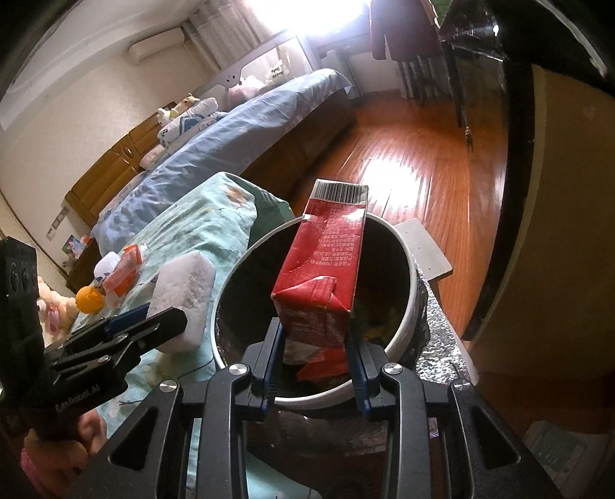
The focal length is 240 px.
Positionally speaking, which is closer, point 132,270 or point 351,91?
point 132,270

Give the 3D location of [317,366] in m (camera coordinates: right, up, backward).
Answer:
(0.005, -0.105, -0.226)

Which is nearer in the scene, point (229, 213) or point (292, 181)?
point (229, 213)

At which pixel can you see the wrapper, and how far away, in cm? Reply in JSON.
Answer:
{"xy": [123, 275], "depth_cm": 28.4}

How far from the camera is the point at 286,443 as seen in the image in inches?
12.43

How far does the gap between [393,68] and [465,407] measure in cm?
257.7

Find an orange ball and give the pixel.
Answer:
(90, 299)

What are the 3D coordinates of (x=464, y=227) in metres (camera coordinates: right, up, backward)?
(0.513, 0.124, -0.675)

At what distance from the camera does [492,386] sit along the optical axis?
0.31 meters

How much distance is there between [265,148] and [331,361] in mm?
955

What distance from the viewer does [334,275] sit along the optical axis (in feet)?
0.31

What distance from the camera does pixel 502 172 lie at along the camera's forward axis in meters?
0.14

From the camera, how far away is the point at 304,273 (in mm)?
95

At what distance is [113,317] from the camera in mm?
139

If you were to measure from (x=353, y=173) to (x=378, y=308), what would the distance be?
39.48 inches

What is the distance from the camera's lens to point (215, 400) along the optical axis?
0.201 ft

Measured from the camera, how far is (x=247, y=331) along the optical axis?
0.25 m

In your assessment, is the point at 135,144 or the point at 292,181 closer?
the point at 292,181

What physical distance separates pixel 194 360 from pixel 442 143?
140.1cm
